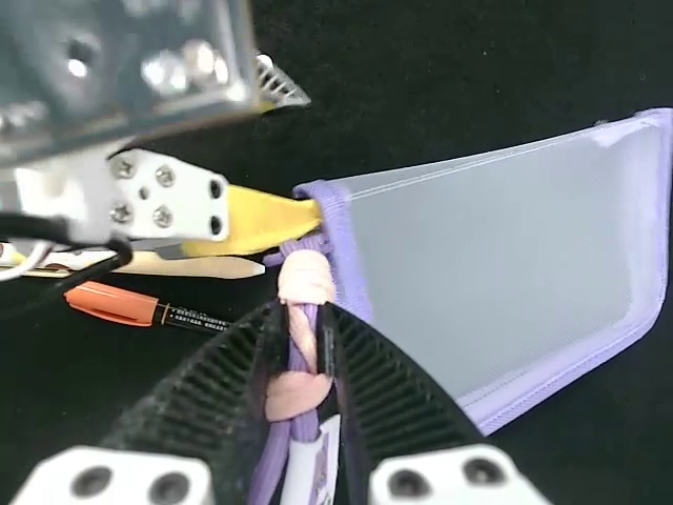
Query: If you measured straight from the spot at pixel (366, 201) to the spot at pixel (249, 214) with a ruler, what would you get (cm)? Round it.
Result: It's about 10 centimeters.
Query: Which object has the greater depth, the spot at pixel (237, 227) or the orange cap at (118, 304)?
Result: The orange cap at (118, 304) is the more distant one.
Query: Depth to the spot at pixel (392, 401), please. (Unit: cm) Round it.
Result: Close to 9 centimeters.
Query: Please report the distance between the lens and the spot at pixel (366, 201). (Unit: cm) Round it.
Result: It's about 24 centimeters away.
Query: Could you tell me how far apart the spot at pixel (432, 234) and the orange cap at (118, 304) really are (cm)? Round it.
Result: Approximately 16 centimeters.
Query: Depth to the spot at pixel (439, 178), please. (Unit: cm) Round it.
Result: 26 centimeters.
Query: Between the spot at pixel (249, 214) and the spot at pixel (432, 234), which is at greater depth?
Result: The farther one is the spot at pixel (432, 234).
